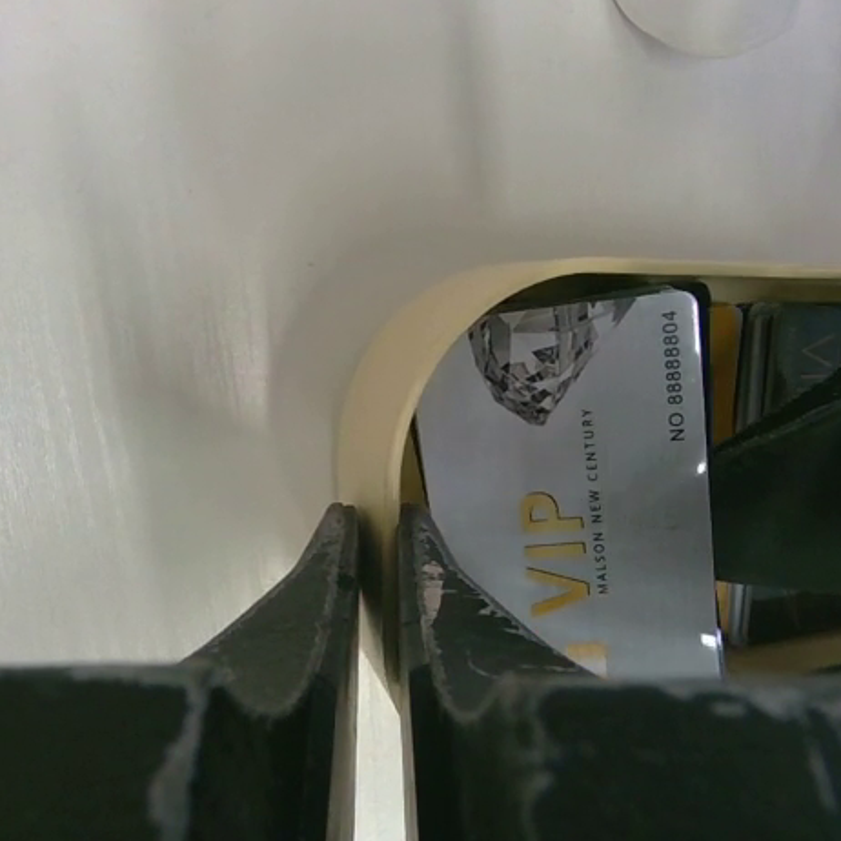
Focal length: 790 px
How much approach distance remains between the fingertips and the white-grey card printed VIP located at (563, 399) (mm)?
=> 16 mm
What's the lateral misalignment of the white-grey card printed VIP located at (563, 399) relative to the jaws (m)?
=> 0.034 m right
